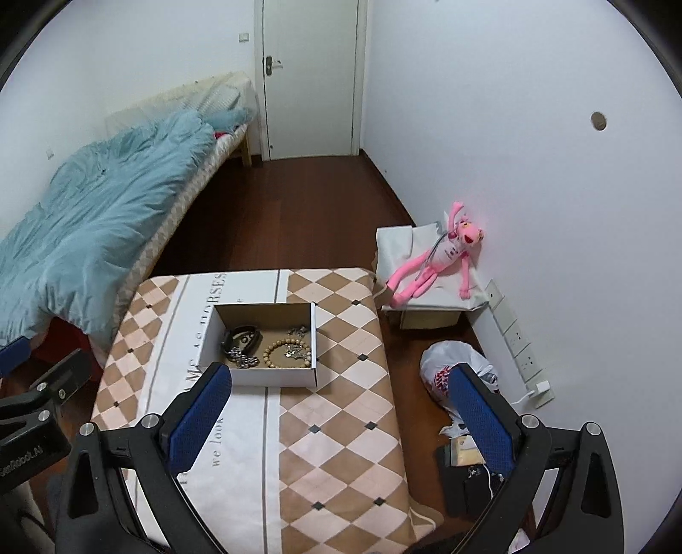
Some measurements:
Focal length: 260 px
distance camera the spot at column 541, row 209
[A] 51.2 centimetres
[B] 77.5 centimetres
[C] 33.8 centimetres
A
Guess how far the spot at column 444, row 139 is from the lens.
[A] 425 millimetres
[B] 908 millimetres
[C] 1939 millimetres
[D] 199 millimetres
B
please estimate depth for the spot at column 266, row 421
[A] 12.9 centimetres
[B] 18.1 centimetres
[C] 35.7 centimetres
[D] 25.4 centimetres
C
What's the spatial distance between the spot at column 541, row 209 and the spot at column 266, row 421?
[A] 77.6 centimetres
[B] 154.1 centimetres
A
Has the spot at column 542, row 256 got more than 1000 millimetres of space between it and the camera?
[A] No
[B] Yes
A
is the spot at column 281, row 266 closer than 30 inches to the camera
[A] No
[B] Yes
A
